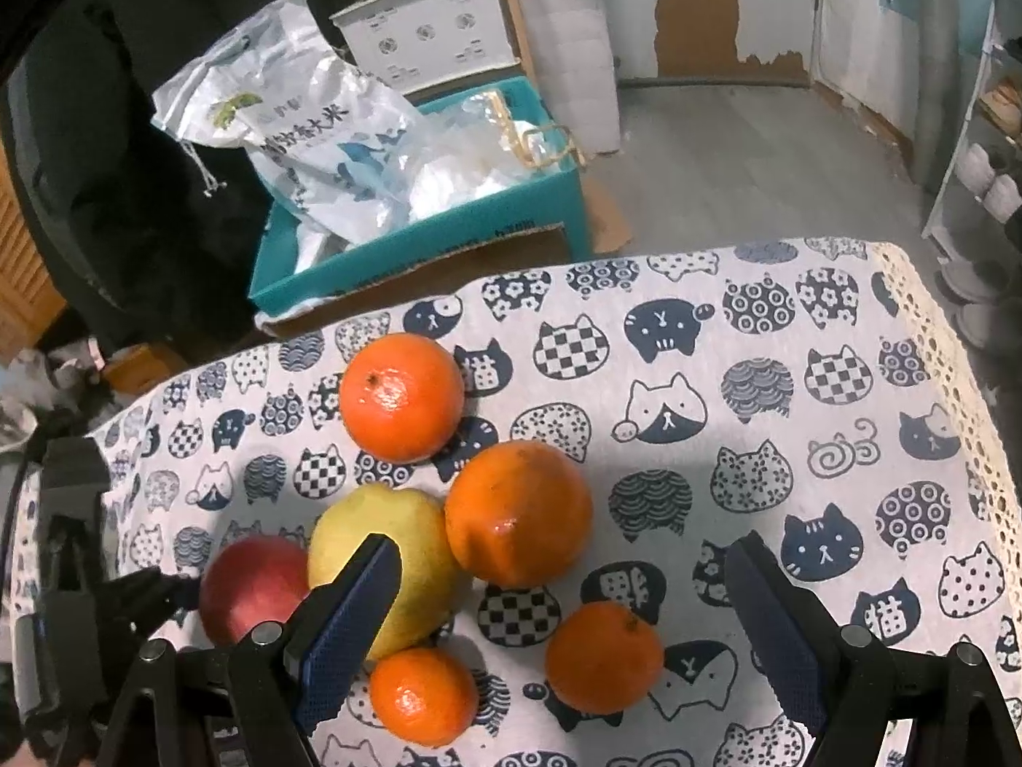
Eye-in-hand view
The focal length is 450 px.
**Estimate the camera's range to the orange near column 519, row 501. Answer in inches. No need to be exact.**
7

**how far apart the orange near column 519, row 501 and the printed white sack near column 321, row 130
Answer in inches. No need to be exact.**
19

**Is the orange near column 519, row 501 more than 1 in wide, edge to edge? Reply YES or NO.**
YES

